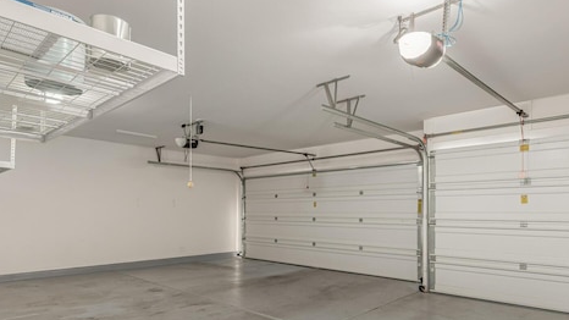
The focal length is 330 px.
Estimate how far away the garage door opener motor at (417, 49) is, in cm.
199.8
